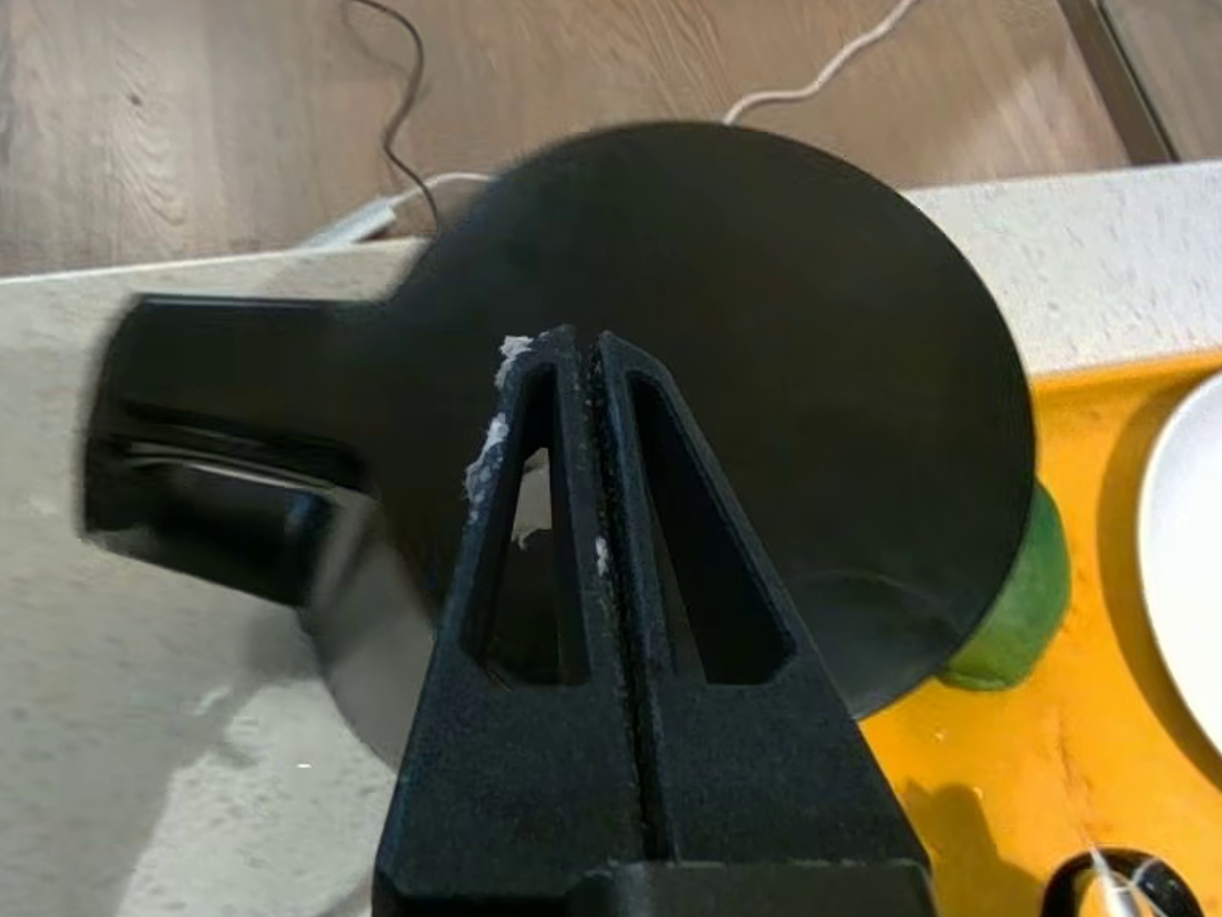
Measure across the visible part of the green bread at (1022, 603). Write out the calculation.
Actual size ≈ 6.2 cm
Edges: (980, 690), (1061, 526)
Apparent size = √((1061 - 980)² + (690 - 526)²) = 183 px
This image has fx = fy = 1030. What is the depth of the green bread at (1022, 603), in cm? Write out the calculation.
Depth = focal length · actual size / apparent size = 1030 · 6.2 / 183 = 34.9 cm
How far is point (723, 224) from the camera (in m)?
0.195
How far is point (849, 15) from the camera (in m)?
1.601
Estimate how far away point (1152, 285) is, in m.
0.458
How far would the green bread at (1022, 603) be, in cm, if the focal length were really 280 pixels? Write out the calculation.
Depth = focal length · actual size / apparent size = 280 · 6.2 / 183 = 9.5 cm
